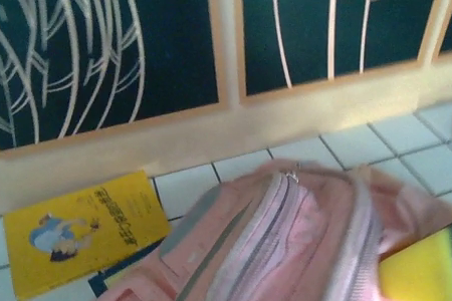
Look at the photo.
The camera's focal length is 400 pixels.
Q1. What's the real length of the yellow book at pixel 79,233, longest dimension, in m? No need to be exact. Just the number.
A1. 0.21

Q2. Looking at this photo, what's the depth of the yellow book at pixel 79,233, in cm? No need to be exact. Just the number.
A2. 55

